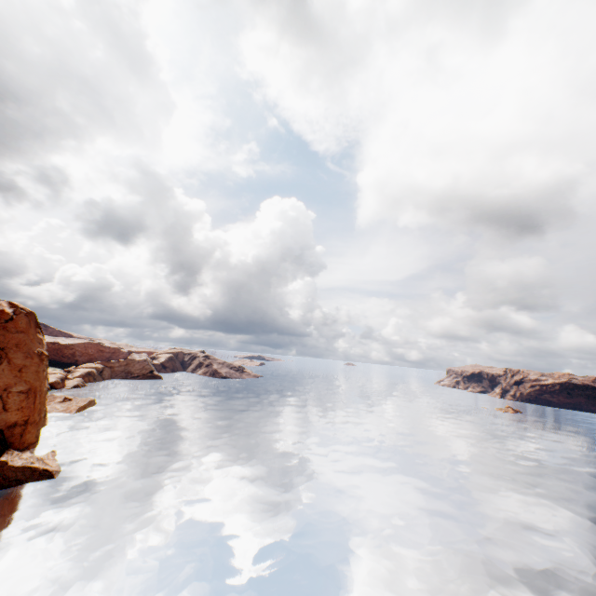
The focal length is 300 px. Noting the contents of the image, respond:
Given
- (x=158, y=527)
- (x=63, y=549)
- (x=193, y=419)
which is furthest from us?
(x=193, y=419)

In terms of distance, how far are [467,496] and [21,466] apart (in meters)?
51.1

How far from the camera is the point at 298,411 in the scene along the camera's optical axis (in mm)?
78438

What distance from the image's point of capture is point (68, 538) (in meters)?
23.8

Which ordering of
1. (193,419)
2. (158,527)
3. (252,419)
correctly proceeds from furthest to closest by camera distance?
(252,419), (193,419), (158,527)

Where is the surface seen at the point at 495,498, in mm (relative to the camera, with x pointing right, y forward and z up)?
(24902, 37500, -25254)

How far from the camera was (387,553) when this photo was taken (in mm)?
25328

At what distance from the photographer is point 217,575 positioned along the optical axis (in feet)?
69.9

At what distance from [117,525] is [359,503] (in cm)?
2400

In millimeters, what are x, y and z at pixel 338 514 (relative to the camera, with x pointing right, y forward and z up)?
(4172, 30688, -22296)

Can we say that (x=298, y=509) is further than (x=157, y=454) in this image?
No

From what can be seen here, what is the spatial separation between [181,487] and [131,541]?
9.43 m

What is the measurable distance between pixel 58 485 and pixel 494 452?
2716 inches

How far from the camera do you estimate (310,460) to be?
44.8 meters

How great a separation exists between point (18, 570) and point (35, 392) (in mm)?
27191

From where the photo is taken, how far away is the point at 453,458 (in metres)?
51.3

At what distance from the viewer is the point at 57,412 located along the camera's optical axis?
191 ft

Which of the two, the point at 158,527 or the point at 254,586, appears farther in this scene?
the point at 158,527

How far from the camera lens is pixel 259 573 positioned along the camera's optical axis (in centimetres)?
2194

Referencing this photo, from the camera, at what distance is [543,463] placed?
5309cm

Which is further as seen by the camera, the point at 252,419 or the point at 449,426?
the point at 449,426

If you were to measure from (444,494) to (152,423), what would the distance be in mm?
49818

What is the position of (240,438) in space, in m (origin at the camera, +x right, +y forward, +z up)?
(-10.05, 52.28, -24.59)
